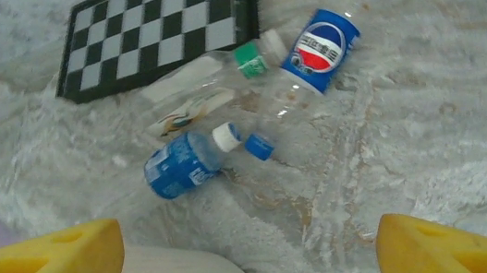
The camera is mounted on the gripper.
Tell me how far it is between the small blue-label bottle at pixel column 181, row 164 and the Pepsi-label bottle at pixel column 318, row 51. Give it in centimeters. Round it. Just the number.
19
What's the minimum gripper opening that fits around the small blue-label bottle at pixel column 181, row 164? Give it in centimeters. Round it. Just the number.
6
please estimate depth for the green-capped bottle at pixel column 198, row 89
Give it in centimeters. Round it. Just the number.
44
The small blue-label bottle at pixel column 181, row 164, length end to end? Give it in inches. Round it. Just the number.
5
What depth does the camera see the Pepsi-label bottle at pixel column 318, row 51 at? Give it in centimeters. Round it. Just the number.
37
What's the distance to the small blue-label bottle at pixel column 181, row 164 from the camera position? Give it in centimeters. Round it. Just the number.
40
